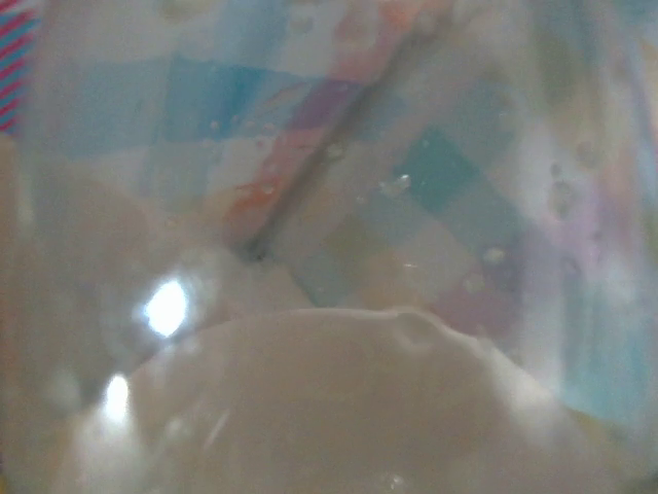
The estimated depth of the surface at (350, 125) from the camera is 0.53 metres.
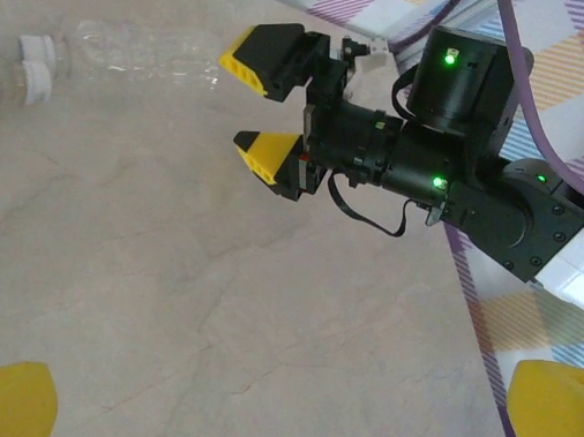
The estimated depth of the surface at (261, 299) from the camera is 0.45 metres.
